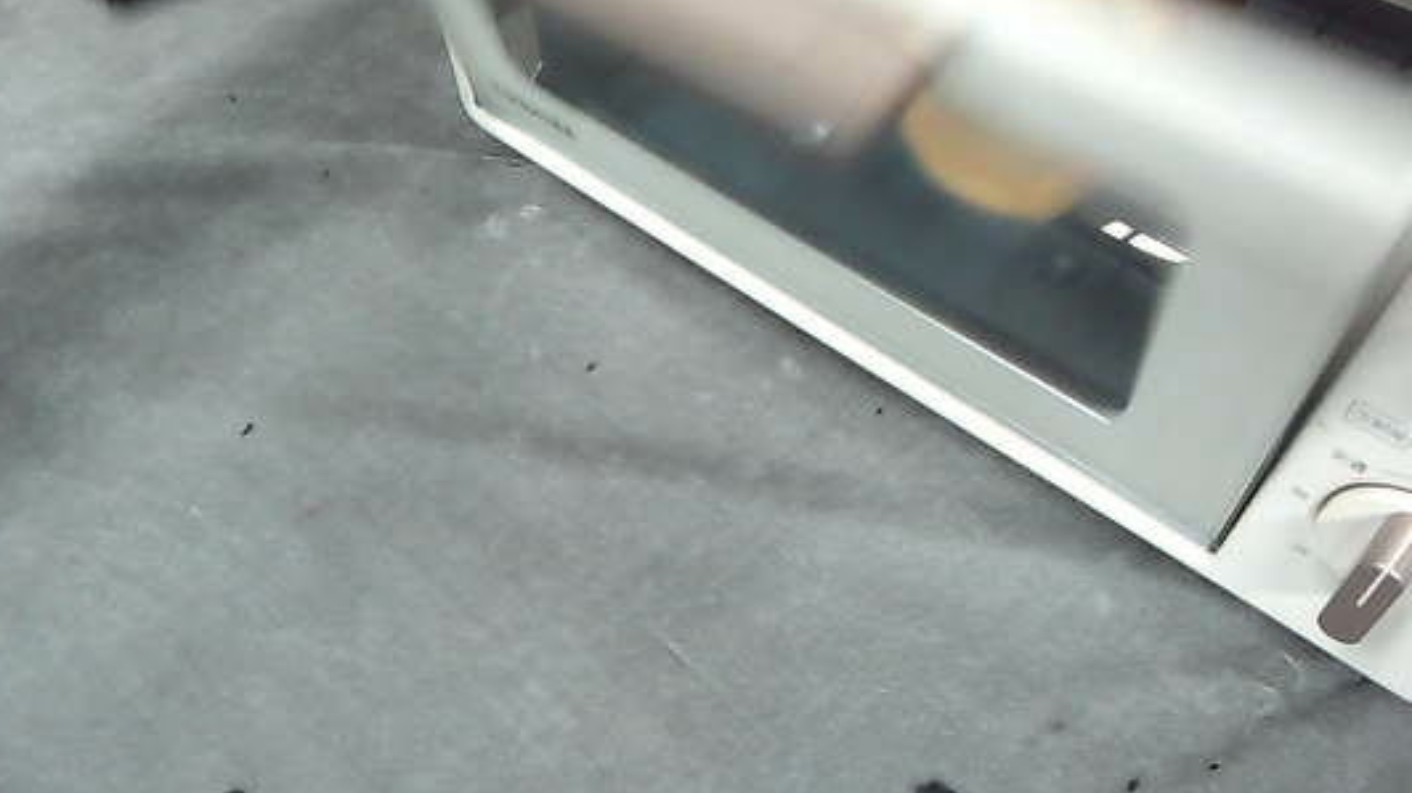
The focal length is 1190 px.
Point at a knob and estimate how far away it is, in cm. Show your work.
Location: (1362, 518)
Edge pixels: (1364, 486), (1364, 635)
Size in pixels = 635 − 486 = 149 px
Real size ≈ 3.3 cm
Distance = focal length × real size / size in pixels = 1190 × 3.3 / 149 = 26.4 cm
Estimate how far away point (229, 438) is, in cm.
42.1
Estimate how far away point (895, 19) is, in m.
0.272
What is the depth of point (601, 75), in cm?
42.0
